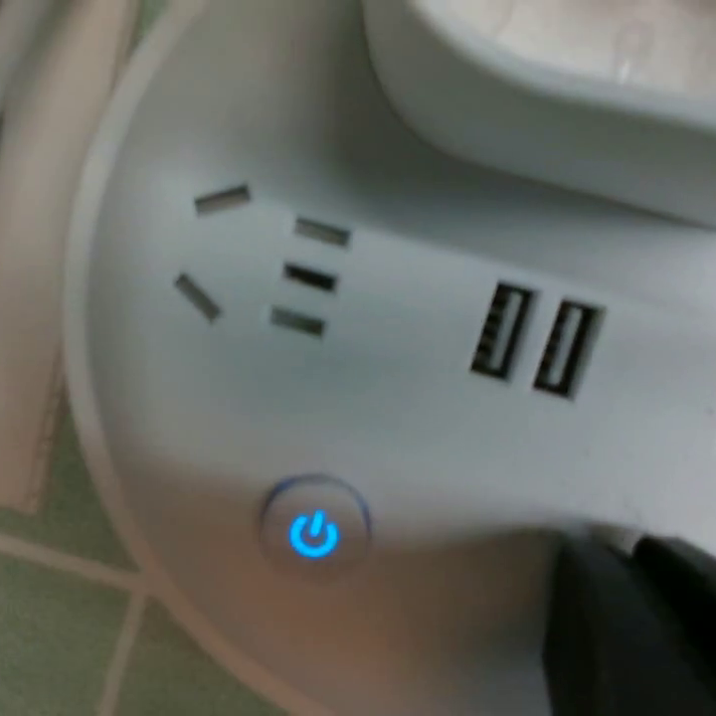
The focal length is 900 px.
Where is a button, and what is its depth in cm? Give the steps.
Location: (315, 518)
Edges: (261, 526), (370, 526)
Size in the image = 370 - 261 = 109 px
Actual size ≈ 1.6 cm
Depth = focal length × actual size / size in the image = 900 × 1.6 / 109 = 13.2 cm
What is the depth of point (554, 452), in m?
0.12
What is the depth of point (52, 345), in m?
0.15
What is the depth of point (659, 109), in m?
0.06
